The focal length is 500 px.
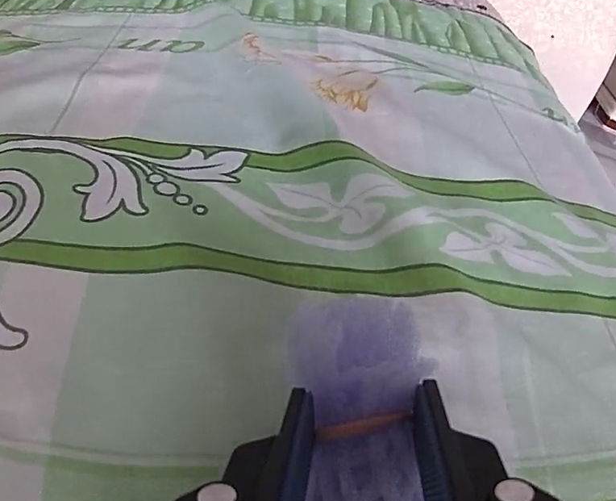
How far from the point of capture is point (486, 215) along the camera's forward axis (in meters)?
0.273

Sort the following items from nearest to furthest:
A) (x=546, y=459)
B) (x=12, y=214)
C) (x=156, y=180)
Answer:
(x=546, y=459)
(x=12, y=214)
(x=156, y=180)

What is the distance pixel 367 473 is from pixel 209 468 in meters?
0.075

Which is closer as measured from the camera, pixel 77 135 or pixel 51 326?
pixel 51 326

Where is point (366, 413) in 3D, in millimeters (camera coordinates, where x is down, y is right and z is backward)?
(39, 13, -112)

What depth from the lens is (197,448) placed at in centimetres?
16.5

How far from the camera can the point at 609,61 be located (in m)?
0.970

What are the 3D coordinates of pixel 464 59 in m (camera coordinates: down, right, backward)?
(-0.183, 0.144, -0.428)

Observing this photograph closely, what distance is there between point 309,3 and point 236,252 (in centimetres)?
33.2

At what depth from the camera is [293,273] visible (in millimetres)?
226

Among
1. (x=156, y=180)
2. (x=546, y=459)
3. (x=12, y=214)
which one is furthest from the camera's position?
(x=156, y=180)

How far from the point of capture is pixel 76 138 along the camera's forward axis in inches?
10.43

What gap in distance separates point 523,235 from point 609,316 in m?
0.070

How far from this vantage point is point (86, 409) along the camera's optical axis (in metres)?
0.167

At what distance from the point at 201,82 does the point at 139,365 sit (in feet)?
0.694

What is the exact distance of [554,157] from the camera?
0.340 m

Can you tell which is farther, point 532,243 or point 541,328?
point 532,243

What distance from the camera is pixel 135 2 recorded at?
410 millimetres

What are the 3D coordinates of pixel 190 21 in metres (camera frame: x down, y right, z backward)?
(-0.196, -0.104, -0.387)

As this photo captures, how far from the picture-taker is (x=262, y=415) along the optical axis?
17.8cm

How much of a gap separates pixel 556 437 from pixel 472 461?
13.3 cm

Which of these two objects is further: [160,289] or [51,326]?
[160,289]

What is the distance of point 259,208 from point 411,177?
9.4 cm
